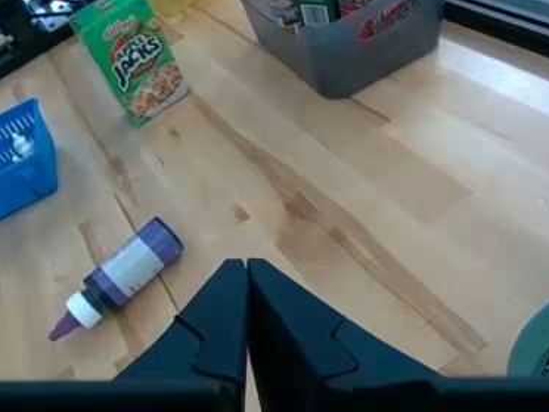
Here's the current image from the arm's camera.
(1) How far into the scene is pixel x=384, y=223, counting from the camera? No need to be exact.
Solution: ~35 cm
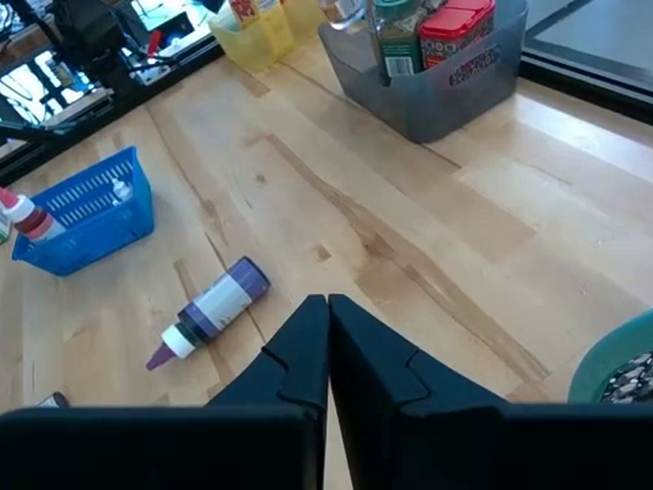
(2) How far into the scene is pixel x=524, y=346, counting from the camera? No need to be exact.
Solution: ~29 cm
